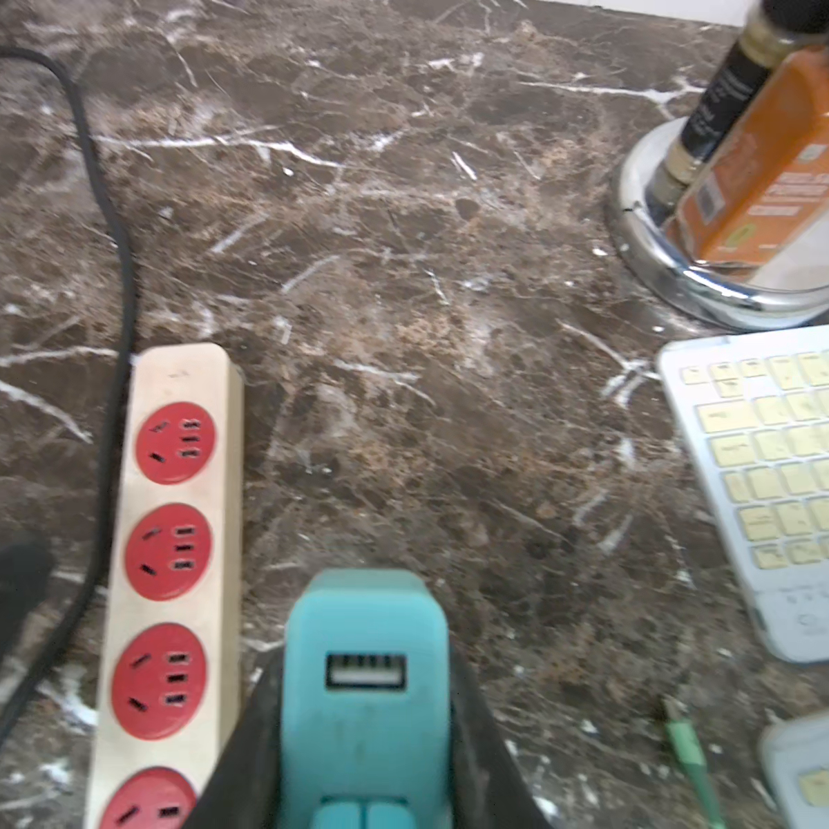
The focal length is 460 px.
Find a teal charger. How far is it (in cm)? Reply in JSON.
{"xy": [364, 712], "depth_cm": 7.0}
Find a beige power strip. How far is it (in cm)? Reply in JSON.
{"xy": [175, 577], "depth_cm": 19.0}
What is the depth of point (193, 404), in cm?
21.8
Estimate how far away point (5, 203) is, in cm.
30.4
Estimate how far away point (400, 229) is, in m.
0.294
